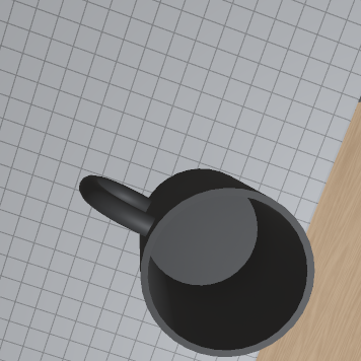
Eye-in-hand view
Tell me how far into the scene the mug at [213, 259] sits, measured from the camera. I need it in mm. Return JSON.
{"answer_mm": 292}
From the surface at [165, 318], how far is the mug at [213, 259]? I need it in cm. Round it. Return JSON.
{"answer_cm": 8}
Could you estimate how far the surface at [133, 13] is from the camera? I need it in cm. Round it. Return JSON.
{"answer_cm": 28}
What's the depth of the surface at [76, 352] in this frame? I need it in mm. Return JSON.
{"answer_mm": 295}
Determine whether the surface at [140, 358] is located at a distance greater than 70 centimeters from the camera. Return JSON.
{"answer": false}
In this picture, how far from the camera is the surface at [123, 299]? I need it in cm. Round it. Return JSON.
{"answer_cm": 29}
